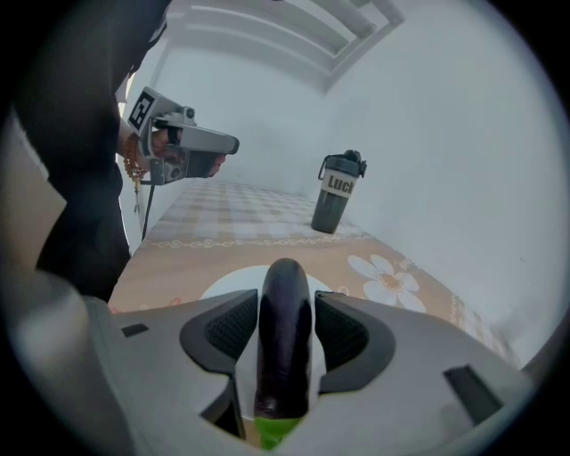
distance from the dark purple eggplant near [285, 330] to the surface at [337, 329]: 3.6 cm.
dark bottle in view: Yep.
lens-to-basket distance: Not in the image.
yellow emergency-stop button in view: Nope.
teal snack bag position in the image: Not in the image.
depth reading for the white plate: 14.2 cm.
